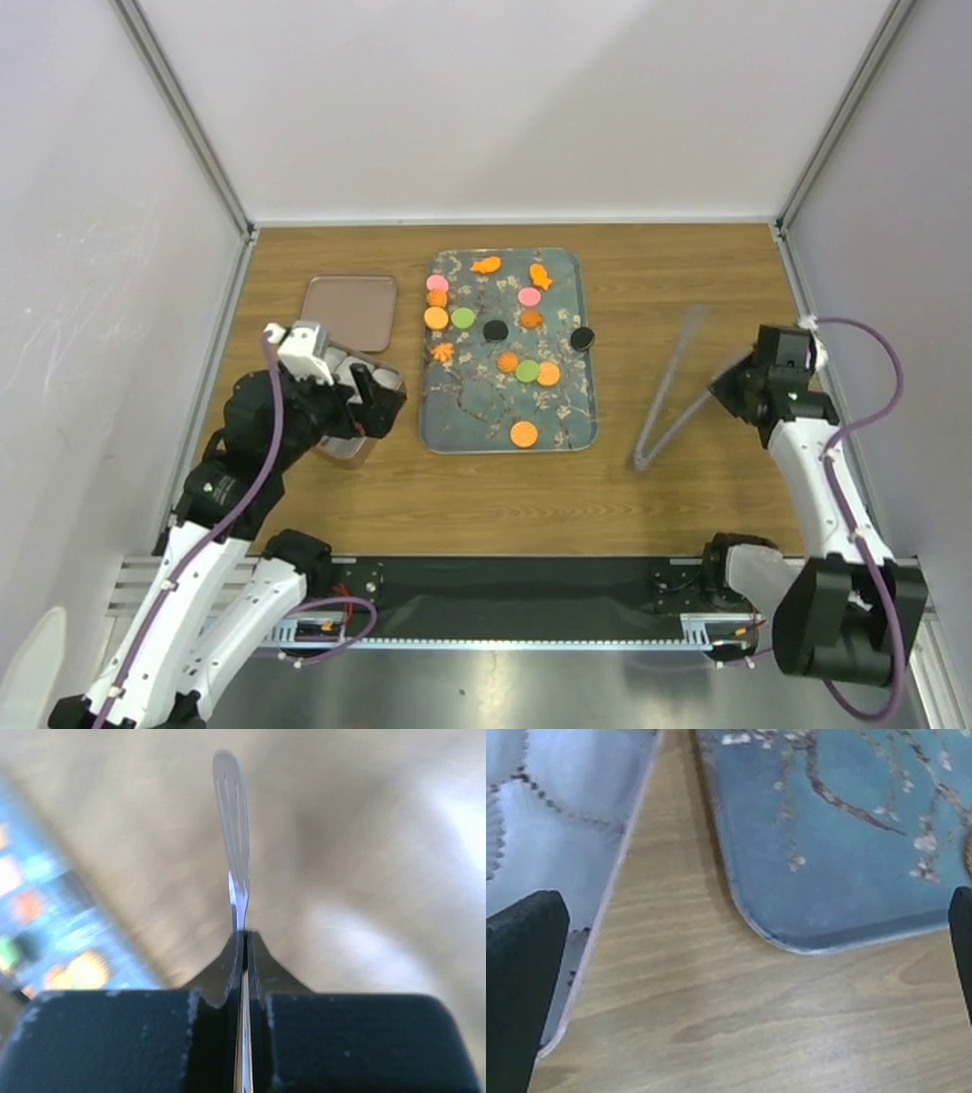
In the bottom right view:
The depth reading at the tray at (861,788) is 40.3 cm.
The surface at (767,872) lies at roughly 38.2 cm from the camera.
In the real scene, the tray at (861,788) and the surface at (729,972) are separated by 13.8 cm, point to point.
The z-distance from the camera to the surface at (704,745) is 37.2 cm.
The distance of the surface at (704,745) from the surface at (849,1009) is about 17.1 cm.
